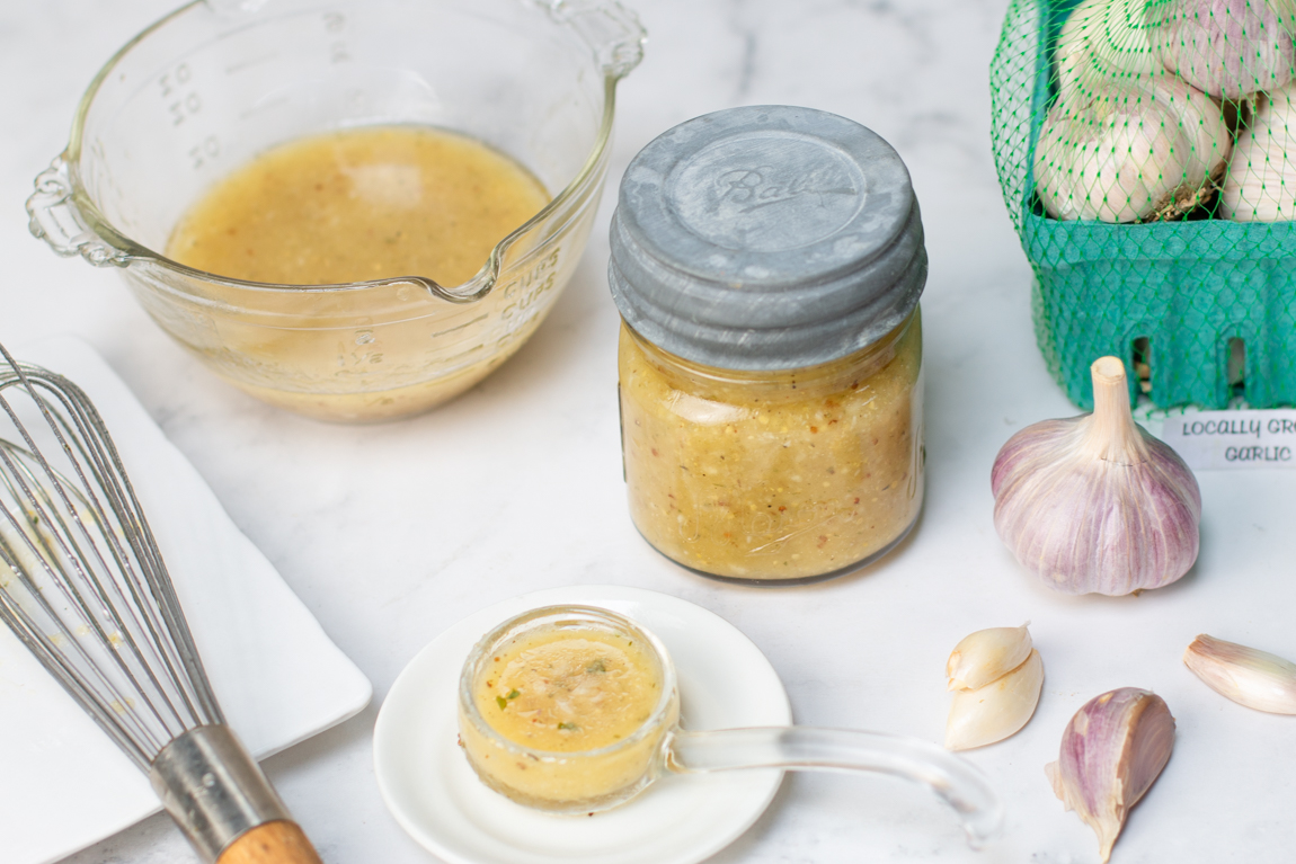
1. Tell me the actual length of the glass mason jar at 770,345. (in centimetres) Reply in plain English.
My estimate is 11.2 centimeters.
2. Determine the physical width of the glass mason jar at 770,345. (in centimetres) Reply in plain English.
It measures about 7.1 centimeters.
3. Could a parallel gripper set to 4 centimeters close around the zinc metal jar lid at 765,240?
No
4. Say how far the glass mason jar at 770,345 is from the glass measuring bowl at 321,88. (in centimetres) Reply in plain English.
Best guess: 25.8 centimeters.
